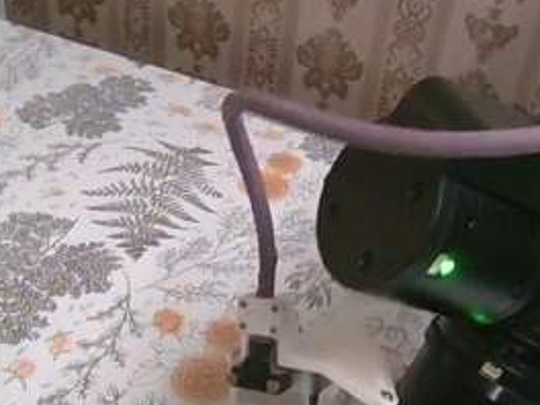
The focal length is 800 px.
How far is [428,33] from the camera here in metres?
0.744

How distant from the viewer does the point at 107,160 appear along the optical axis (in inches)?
25.85

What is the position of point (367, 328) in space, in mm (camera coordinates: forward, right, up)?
(523, 65, -84)

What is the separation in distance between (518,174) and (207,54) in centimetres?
64.7

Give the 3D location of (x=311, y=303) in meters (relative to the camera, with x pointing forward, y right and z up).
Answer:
(0.538, 0.029, -0.069)

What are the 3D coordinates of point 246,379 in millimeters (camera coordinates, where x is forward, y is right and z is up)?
(330, -10, -74)

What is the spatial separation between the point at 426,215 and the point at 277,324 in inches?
4.44

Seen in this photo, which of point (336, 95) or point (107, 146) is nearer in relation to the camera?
point (107, 146)

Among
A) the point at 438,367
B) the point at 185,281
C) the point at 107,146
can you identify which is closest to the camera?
the point at 438,367

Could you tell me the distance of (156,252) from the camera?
56.6 centimetres

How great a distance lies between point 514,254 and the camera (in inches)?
9.78

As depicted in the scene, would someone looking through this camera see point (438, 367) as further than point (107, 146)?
No

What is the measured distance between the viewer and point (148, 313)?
1.687ft

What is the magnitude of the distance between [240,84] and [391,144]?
2.101 ft

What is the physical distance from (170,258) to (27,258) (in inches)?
3.75

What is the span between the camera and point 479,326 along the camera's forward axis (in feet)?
0.932

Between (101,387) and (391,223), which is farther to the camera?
(101,387)

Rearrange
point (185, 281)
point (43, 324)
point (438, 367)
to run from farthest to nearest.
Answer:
point (185, 281) → point (43, 324) → point (438, 367)

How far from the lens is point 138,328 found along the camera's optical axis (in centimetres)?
50.2

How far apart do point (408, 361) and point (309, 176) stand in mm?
216

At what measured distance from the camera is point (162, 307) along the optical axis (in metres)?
0.519

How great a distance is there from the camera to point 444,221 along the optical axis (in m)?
0.231

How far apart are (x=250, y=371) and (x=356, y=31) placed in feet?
1.665
